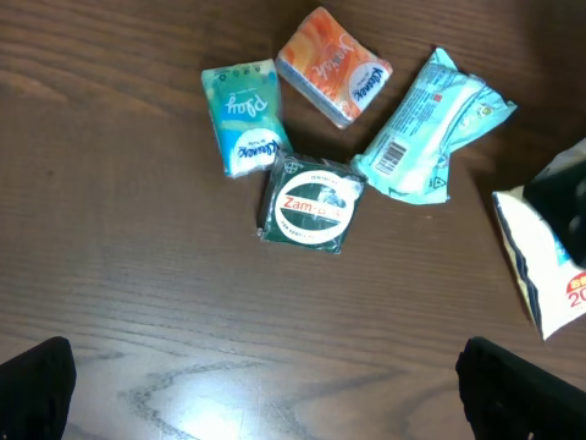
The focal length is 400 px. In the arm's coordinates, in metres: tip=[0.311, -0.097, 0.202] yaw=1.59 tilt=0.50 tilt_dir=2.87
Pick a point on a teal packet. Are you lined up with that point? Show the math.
Teal packet: at (452, 109)
Going straight down, the gripper lands at: (221, 269)
Gap right in the picture ≈ 0.166 m
Gap up in the picture ≈ 0.121 m
Picture right, in the arm's axes = (cos(yaw), sin(yaw)) = (cos(1.59), sin(1.59)) = (-0.019, 1.000)
Picture up, in the arm's axes = (-sin(yaw), cos(yaw)) = (-1.000, -0.019)
Move = gap right × picture right + gap up × picture up = 0.166 × (-0.019, 1.000) + 0.121 × (-1.000, -0.019) = (-0.124, 0.164) m
Target = tip + move = (0.311, -0.097) + (-0.124, 0.164) = (0.187, 0.067) m
Length of the move = √((-0.124)² + 0.164²) = 0.206 m
Lined up (within 0.02 m)? 0.206 ≥ 0.02, so no
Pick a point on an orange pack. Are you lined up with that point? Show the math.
Orange pack: at (336, 72)
Going straight down, the gripper lands at: (221, 269)
Gap right in the picture ≈ 0.080 m
Gap up in the picture ≈ 0.143 m
Picture right, in the arm's axes = (cos(yaw), sin(yaw)) = (cos(1.59), sin(1.59)) = (-0.019, 1.000)
Picture up, in the arm's axes = (-sin(yaw), cos(yaw)) = (-1.000, -0.019)
Move = gap right × picture right + gap up × picture up = 0.080 × (-0.019, 1.000) + 0.143 × (-1.000, -0.019) = (-0.145, 0.077) m
Target = tip + move = (0.311, -0.097) + (-0.145, 0.077) = (0.166, -0.020) m
Length of the move = √((-0.145)² + 0.077²) = 0.164 m
Lined up (within 0.02 m)? 0.164 ≥ 0.02, so no
